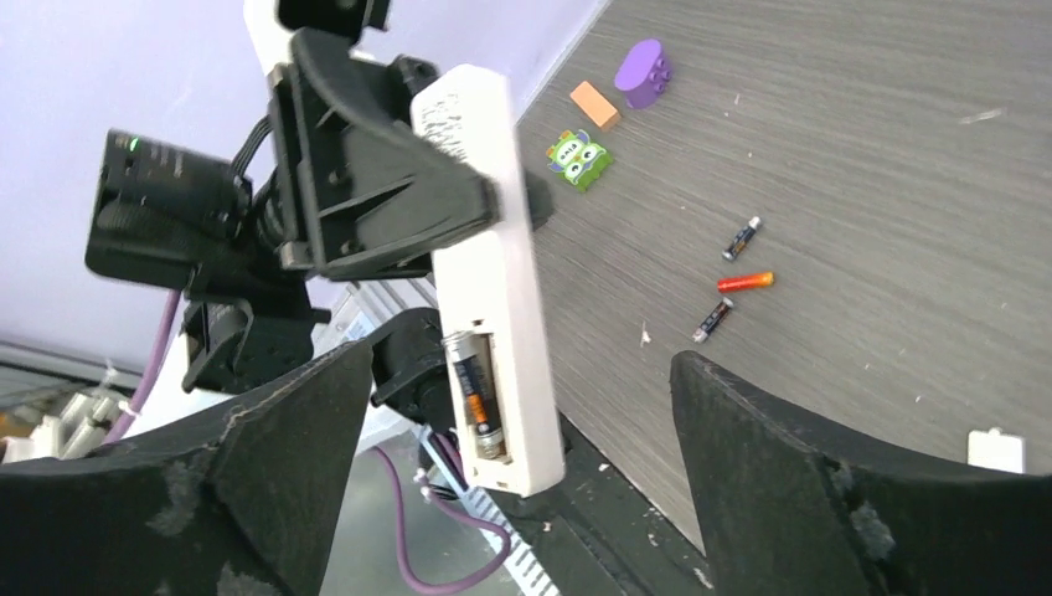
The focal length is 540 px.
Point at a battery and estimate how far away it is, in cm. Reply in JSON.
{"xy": [465, 344], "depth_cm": 19.2}
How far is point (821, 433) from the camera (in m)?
0.087
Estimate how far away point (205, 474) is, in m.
0.074
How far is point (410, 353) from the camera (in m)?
0.413
